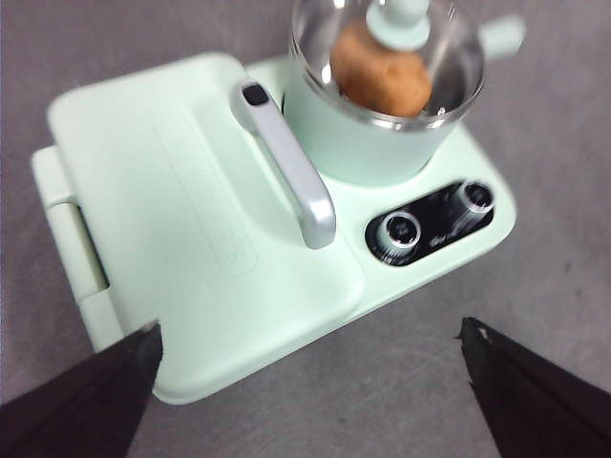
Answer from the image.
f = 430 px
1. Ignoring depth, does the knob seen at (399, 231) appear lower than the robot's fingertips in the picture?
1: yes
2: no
2
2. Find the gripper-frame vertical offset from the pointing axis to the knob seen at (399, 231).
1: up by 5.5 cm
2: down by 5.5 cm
2
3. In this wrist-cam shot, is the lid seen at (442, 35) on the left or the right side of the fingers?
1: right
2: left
1
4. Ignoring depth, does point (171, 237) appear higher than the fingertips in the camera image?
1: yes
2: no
1
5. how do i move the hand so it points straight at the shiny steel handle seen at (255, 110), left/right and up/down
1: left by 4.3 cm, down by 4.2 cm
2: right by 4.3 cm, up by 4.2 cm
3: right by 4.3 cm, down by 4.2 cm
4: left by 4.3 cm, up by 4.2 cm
4
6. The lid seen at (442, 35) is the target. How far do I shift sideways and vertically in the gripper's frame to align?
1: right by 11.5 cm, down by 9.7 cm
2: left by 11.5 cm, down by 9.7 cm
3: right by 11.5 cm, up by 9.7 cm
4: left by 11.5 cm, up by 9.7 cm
3
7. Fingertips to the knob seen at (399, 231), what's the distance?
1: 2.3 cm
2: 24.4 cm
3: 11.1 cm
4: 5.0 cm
2
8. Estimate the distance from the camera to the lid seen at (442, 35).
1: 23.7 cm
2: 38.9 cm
2
